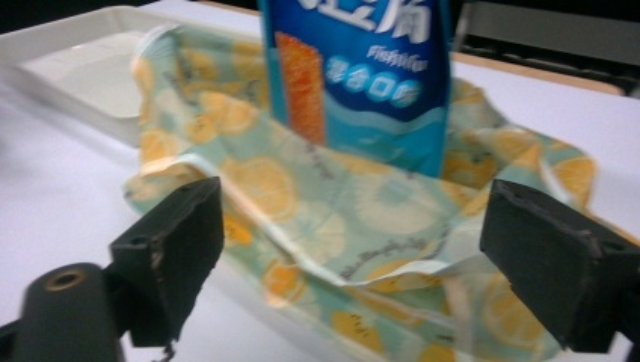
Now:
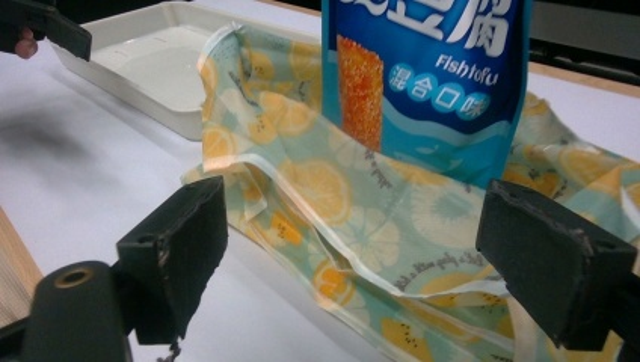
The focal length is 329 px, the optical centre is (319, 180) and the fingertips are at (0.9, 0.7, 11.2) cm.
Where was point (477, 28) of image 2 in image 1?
[401, 17]
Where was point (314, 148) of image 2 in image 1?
[257, 146]
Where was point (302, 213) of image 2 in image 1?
[245, 212]
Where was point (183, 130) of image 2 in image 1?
[127, 137]
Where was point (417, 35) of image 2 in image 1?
[348, 27]
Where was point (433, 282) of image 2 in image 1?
[377, 269]
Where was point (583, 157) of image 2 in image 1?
[510, 138]
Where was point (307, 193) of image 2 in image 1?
[251, 192]
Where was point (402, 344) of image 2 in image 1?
[352, 335]
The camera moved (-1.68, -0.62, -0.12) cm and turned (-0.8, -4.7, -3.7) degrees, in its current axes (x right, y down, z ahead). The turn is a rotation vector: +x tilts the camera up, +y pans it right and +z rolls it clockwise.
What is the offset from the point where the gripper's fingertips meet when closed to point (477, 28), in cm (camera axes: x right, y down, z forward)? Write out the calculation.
Same point in image 1: (401, 17)
Lens distortion: small
Corrected for the turn = (401, 17) rotated by (0.8, 4.7, 3.7) degrees = (442, 14)
Shift in x = 442 − 477 = -35 px
Pixels from centre = 442 − 319 = 123 px
Depth = (focal length × move right − pixels from centre × move ahead) / shift = (329 × (-1.68) − 123 × (-0.12)) / (-35) = (-552.72 − (-14.76)) / (-35) = -537.96 / (-35) = 15.4 cm
Right of the camera = (x − centre x) × depth / focal length = (477 − 319) × 15.4 / 329 = 7.4 cm
Down from the camera = (y − centre y) × depth / focal length = (28 − 180) × 15.4 / 329 = -7.1 cm
From the fingertips = (right, down, depth) − fingertips = (7.4, -7.1, 15.4) − (0.9, 0.7, 11.2) = (6.5, -7.8, 4.2) cm
Is that point where the fingertips would close? no
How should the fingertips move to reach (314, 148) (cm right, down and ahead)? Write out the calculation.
Same point in image 1: (257, 146)
Lens distortion: small
Corrected for the turn = (257, 146) rotated by (0.8, 4.7, 3.7) degrees = (287, 139)
Shift in x = 287 − 314 = -27 px
Pixels from centre = 287 − 319 = -32 px
Depth = (focal length × move right − pixels from centre × move ahead) / shift = (329 × (-1.68) − (-32) × (-0.12)) / (-27) = (-552.72 − 3.84) / (-27) = -556.56 / (-27) = 20.6 cm
Right of the camera = (x − centre x) × depth / focal length = (314 − 319) × 20.6 / 329 = -0.3 cm
Down from the camera = (y − centre y) × depth / focal length = (148 − 180) × 20.6 / 329 = -2.0 cm
From the fingertips = (right, down, depth) − fingertips = (-0.3, -2.0, 20.6) − (0.9, 0.7, 11.2) = (-1.2, -2.7, 9.4) cm
Is that point where the fingertips would close? no
